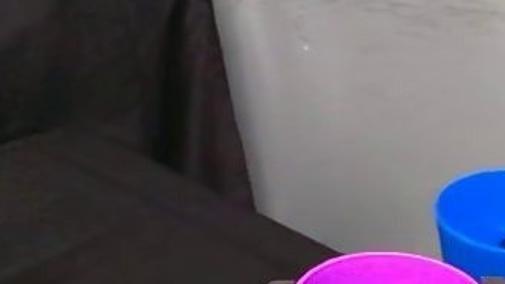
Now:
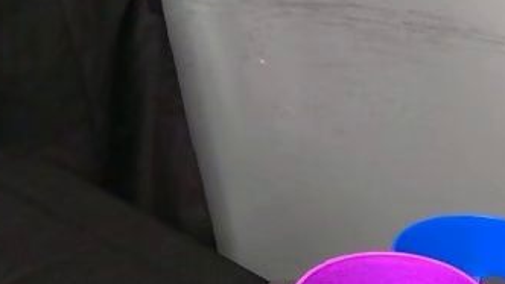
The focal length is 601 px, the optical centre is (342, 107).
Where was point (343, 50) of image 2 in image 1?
[386, 35]
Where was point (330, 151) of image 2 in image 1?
[372, 133]
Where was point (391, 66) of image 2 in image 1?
[434, 49]
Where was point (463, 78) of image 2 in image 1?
[504, 59]
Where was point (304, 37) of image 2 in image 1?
[349, 23]
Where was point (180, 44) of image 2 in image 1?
[226, 32]
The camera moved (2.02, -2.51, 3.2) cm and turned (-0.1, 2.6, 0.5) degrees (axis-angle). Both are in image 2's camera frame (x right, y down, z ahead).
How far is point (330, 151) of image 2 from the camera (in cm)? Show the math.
Same point in image 1: (372, 133)
Lens distortion: small
Corrected for the turn = (372, 133) rotated by (0.1, -2.6, -0.5) degrees = (345, 132)
Shift in y = 132 - 151 = -19 px
Pixels from centre = 132 - 107 = 25 px
Depth = (focal length * move down - pixels from centre * move ahead) / shift = (601 * (-2.51) - 25 * 3.2) / (-19) = (-1508.51 - 80) / (-19) = -1588.51 / (-19) = 83.6 cm
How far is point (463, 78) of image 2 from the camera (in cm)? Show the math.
Same point in image 1: (504, 59)
Lens distortion: small
Corrected for the turn = (504, 59) rotated by (0.1, -2.6, -0.5) degrees = (475, 57)
Shift in y = 57 - 78 = -21 px
Pixels from centre = 57 - 107 = -50 px
Depth = (focal length * move down - pixels from centre * move ahead) / shift = (601 * (-2.51) - (-50) * 3.2) / (-21) = (-1508.51 - (-160)) / (-21) = -1348.51 / (-21) = 64.2 cm
